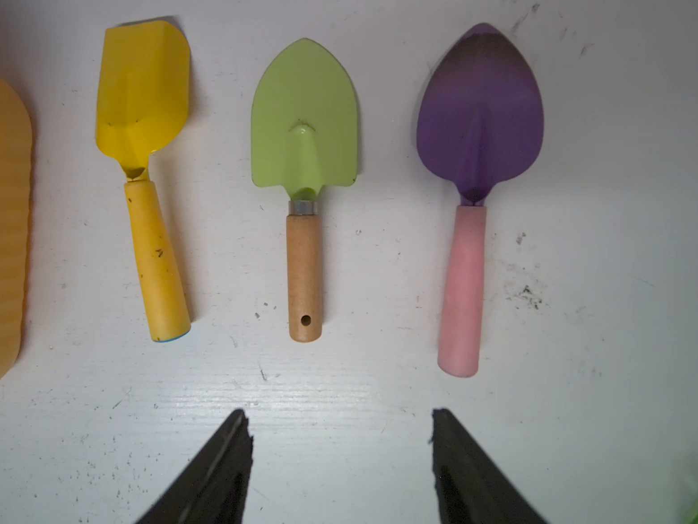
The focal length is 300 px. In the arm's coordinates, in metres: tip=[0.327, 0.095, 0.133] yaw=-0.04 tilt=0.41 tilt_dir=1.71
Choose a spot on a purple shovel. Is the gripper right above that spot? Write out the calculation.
Purple shovel: pixel (481, 106)
Going straight down, the gripper lands at: (351, 317)
Gap right in the picture ~ 0.078 m
Gap up in the picture ~ 0.129 m
Picture right, in the arm's axes = (cos(yaw), sin(yaw)) = (cos(-0.04), sin(-0.04)) = (0.999, -0.040)
Picture up, in the arm's axes = (-sin(yaw), cos(yaw)) = (0.040, 0.999)
Move = gap right * picture right + gap up * picture up = 0.078 * (0.999, -0.040) + 0.129 * (0.040, 0.999) = (0.083, 0.126) m
New position = tip + move = (0.327, 0.095) + (0.083, 0.126) = (0.410, 0.221) m
Distance to move = sqrt(0.083**2 + 0.126**2) = 0.151 m
Lined up (within 0.02 m)? 0.151 >= 0.02, so no
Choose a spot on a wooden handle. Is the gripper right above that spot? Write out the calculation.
Wooden handle: pixel (302, 225)
Going straight down, the gripper lands at: (351, 317)
Gap right in the picture ~ -0.031 m
Gap up in the picture ~ 0.061 m
Picture right, in the arm's axes = (cos(yaw), sin(yaw)) = (cos(-0.04), sin(-0.04)) = (0.999, -0.040)
Picture up, in the arm's axes = (-sin(yaw), cos(yaw)) = (0.040, 0.999)
Move = gap right * picture right + gap up * picture up = -0.031 * (0.999, -0.040) + 0.061 * (0.040, 0.999) = (-0.029, 0.062) m
New position = tip + move = (0.327, 0.095) + (-0.029, 0.062) = (0.298, 0.157) m
Distance to move = sqrt((-0.029)**2 + 0.062**2) = 0.068 m
Lined up (within 0.02 m)? 0.068 >= 0.02, so no
